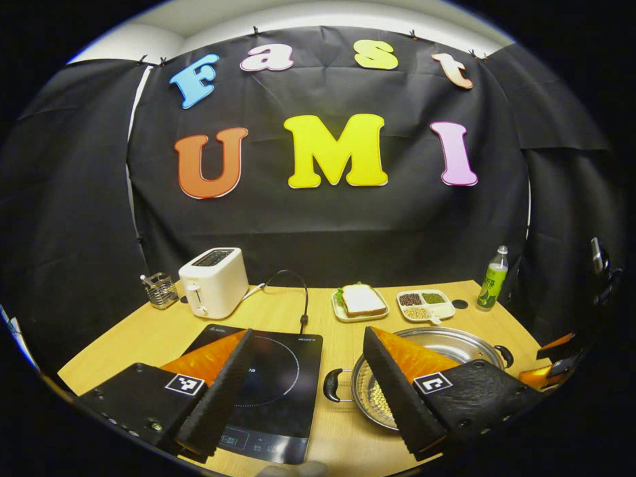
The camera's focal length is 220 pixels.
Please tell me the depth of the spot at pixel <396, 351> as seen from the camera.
0.109 meters or so.
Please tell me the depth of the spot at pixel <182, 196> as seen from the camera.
0.707 meters or so.
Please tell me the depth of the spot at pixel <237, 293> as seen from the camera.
0.572 meters or so.
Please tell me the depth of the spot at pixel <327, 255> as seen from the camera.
0.743 meters or so.
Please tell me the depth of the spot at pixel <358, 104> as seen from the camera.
0.634 meters or so.
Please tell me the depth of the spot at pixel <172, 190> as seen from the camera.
0.700 meters or so.
